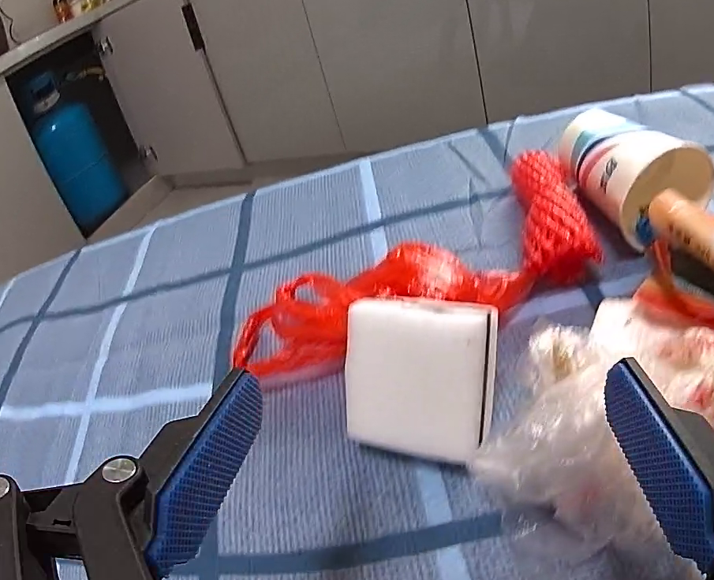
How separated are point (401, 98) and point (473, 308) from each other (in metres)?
1.152

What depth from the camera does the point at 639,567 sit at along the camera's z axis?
0.131m

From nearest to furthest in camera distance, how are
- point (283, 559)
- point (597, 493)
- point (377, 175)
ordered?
point (597, 493) < point (283, 559) < point (377, 175)

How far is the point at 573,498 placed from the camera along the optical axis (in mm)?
133

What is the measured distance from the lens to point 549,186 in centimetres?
25.4

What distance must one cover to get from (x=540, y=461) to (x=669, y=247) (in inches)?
4.57

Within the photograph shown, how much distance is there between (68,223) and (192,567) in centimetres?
155.4

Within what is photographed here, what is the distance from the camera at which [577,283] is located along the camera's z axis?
0.784ft

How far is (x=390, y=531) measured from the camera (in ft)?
0.573

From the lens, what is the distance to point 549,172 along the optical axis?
26.6cm

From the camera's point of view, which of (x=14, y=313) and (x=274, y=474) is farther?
(x=14, y=313)

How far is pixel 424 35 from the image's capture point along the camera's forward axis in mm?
1058

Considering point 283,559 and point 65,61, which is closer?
point 283,559

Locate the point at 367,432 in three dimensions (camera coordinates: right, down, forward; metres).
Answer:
(0.003, 0.057, 0.188)

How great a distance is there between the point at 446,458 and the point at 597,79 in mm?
1100

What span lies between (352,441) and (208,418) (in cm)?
12.6

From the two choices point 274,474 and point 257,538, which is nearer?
point 257,538

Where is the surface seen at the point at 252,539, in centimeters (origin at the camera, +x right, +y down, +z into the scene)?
(-4.8, 10.8, 18.9)

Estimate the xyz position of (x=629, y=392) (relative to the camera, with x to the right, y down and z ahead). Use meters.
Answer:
(0.059, 0.024, 0.094)

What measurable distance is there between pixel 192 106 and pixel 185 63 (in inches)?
6.10

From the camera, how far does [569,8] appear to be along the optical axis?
87.4 cm

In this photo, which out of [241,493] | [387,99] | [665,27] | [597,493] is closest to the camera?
[597,493]

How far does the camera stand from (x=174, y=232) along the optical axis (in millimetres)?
411
